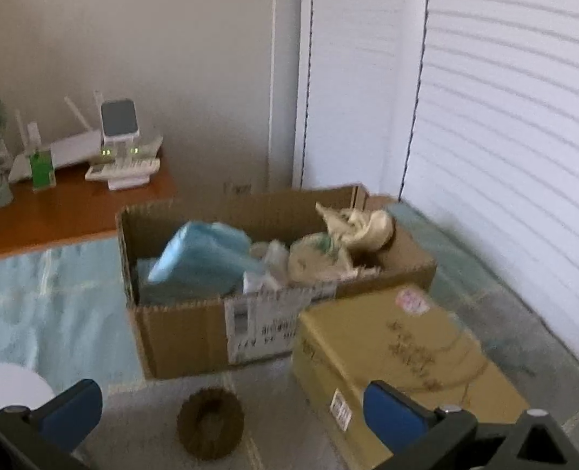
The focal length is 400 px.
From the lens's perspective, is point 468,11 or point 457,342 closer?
point 457,342

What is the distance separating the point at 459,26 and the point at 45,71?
795 mm

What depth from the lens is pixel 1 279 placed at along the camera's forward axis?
33.1 cm

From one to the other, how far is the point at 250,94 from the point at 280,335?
0.792 meters

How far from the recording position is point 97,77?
77.5cm

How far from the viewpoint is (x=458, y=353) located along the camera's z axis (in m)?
0.218

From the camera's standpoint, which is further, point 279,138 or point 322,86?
point 279,138

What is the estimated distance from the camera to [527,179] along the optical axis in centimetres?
36.7

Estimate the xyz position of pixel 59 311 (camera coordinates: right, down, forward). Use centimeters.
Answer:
(-19.8, 6.2, 30.3)

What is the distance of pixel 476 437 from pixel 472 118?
16.89 inches

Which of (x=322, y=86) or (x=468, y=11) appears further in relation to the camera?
(x=322, y=86)

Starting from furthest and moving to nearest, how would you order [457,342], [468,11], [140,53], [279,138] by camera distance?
1. [279,138]
2. [140,53]
3. [468,11]
4. [457,342]

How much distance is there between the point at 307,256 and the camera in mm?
336

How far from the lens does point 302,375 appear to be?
25.2cm

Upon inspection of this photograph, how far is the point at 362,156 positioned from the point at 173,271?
0.555 m

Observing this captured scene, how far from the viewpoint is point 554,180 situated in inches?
13.16

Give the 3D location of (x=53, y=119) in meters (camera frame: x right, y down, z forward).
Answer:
(-0.515, -0.279, 0.770)

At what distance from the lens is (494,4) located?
0.349 metres

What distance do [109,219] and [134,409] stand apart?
397 mm

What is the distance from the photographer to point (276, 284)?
30.4 centimetres

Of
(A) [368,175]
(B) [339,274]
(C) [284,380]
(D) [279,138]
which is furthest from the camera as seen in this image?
(D) [279,138]

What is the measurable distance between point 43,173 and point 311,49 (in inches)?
24.48

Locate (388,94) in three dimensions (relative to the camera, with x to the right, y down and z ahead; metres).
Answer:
(0.165, -0.231, 0.621)
